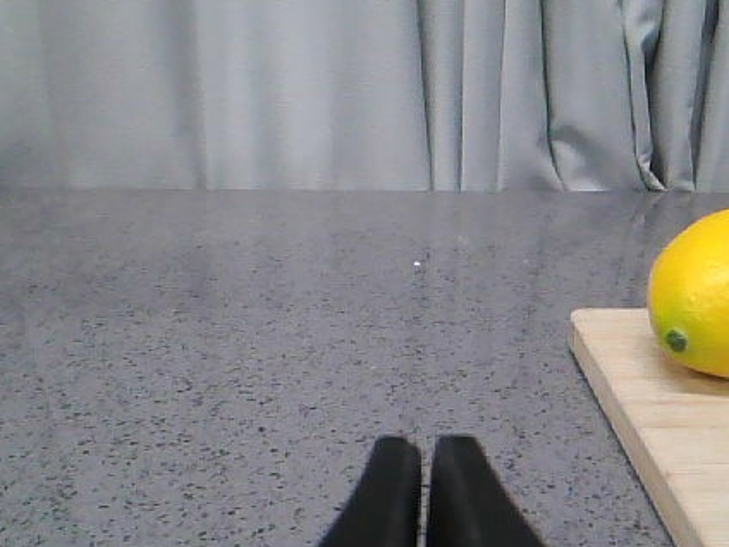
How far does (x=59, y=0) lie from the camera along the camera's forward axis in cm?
69.5

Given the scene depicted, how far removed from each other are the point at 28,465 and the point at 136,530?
6.5cm

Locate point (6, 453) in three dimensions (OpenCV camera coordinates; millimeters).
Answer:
(-137, 69, 341)

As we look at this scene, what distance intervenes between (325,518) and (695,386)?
16.0 centimetres

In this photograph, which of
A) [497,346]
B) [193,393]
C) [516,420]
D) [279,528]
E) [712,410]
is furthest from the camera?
[497,346]

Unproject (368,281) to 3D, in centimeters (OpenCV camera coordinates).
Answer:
(0.3, 0.5, 52.2)

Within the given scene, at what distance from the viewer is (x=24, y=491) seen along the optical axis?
31.6 centimetres

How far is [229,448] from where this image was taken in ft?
1.11

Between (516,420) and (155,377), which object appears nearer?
(516,420)

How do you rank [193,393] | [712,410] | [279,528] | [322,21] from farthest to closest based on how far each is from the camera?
[322,21], [193,393], [712,410], [279,528]

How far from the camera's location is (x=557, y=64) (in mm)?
707

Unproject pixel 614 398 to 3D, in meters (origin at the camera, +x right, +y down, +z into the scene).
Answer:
(0.101, 0.050, 0.337)

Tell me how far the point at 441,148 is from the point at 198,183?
21.4 cm

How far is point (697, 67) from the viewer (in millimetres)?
690

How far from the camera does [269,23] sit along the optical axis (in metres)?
0.71

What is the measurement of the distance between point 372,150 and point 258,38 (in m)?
0.13

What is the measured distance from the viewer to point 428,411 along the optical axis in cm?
36.4

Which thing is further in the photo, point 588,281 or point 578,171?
point 578,171

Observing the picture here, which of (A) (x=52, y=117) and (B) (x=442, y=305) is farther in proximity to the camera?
(A) (x=52, y=117)

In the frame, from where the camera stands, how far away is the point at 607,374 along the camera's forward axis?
35.3 centimetres

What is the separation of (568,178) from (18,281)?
1.484 ft

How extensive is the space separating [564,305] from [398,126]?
30.0 cm

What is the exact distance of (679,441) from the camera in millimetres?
301
